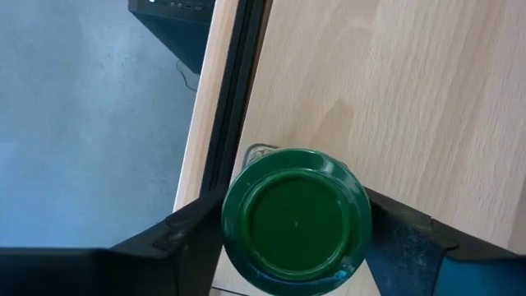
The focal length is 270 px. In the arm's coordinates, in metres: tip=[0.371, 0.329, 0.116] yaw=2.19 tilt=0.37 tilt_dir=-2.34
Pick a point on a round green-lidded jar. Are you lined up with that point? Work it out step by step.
Round green-lidded jar: at (296, 221)
Where the gripper would land: (289, 196)
Offset right in the image ≈ 0.002 m
Offset up in the image ≈ -0.001 m
Image right, in the arm's axes = (cos(yaw), sin(yaw)) = (cos(2.19), sin(2.19)) = (-0.580, 0.814)
Image up, in the arm's axes = (-sin(yaw), cos(yaw)) = (-0.814, -0.580)
Move = offset right × image right + offset up × image up = 0.002 × (-0.580, 0.814) + (-0.001) × (-0.814, -0.580) = (0.000, 0.002) m
Goal = tip + move = (0.371, 0.329) + (0.000, 0.002) = (0.371, 0.331) m
Length of the move = √(0.000² + 0.002²) = 0.002 m
Lined up (within 0.02 m)? 0.002 < 0.02, so yes
